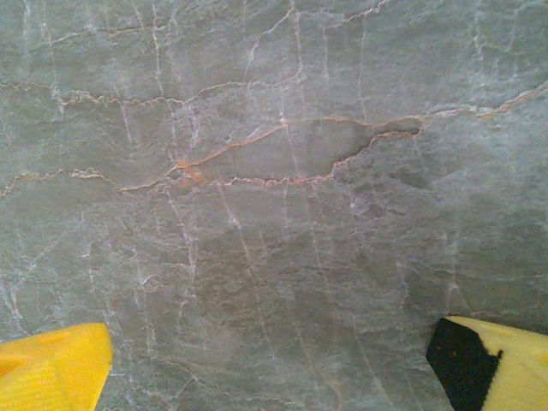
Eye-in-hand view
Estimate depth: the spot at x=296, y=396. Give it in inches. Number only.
4.2
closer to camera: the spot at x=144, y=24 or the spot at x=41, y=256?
spot at x=144, y=24
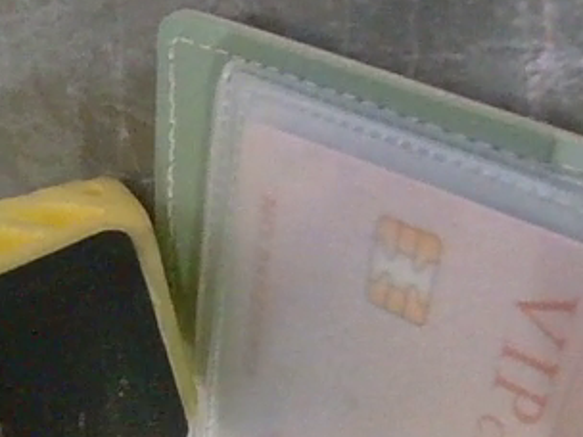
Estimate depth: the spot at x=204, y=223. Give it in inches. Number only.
4.6
